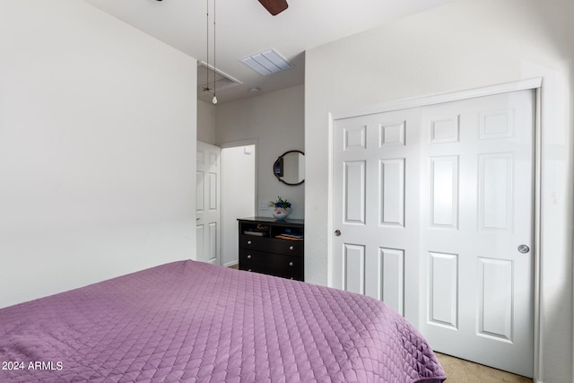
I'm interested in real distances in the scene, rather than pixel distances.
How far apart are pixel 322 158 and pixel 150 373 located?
2034mm

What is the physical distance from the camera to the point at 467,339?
1.87 metres

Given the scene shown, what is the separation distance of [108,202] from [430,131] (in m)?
2.63

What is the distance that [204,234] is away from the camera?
3777 millimetres

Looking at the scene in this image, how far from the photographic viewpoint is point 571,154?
1.54m

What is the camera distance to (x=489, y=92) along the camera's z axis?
1.77 m

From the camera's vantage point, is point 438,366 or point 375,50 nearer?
point 438,366

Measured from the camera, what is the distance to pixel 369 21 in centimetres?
211

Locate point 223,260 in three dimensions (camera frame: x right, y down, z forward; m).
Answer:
(-1.04, 1.14, 4.19)

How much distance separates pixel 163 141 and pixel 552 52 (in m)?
3.04

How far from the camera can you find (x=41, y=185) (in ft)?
5.51

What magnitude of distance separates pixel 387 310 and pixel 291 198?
2.43 meters

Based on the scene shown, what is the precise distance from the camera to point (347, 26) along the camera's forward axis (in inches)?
85.7

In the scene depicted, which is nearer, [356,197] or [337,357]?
[337,357]

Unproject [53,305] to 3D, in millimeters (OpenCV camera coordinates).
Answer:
(-993, 484, 1079)

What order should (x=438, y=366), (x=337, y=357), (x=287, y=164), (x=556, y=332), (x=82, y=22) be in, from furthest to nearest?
1. (x=287, y=164)
2. (x=82, y=22)
3. (x=556, y=332)
4. (x=438, y=366)
5. (x=337, y=357)

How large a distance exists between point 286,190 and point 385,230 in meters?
1.66

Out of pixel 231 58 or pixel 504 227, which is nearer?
pixel 504 227

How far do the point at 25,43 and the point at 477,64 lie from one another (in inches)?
119

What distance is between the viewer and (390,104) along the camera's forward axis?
209 centimetres

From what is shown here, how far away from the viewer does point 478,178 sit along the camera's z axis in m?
1.85

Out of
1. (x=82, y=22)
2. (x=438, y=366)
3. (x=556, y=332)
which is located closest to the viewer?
(x=438, y=366)

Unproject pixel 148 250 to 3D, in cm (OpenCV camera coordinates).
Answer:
(-126, 54, 231)
